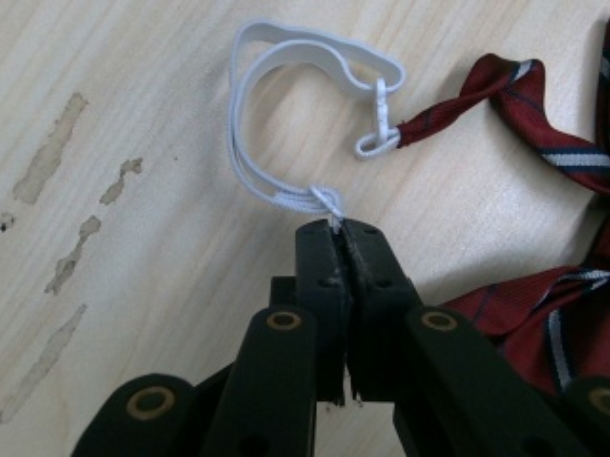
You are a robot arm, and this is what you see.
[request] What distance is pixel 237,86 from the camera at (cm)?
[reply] 13 centimetres
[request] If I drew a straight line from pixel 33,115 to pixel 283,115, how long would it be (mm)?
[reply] 79 millimetres
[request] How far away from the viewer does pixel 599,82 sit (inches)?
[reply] 5 inches
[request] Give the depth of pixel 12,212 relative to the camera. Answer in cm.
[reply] 13 centimetres
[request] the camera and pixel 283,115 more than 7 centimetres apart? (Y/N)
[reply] Y
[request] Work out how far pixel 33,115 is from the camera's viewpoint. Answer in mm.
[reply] 128 millimetres
